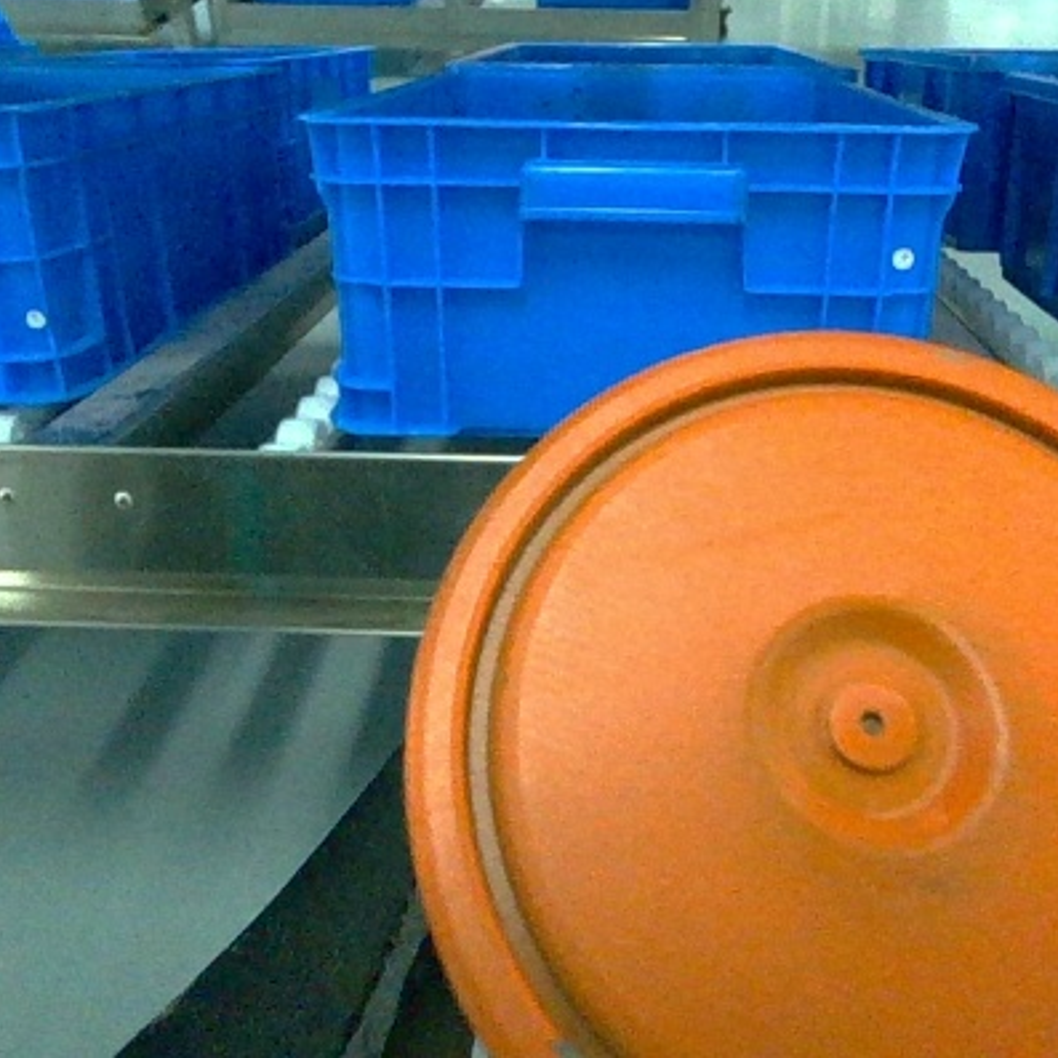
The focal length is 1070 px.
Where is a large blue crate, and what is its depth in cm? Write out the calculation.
Pixel: (550, 230)
Endpoints: (337, 249), (936, 249)
Size in pixels = 936 - 337 = 599 px
True size ≈ 29.1 cm
Depth = focal length · true size / size in pixels = 1070 · 29.1 / 599 = 52.0 cm
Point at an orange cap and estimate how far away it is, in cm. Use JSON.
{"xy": [864, 718], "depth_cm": 7.2}
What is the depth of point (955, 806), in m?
0.07
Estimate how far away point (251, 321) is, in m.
0.69
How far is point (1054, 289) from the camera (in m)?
0.80
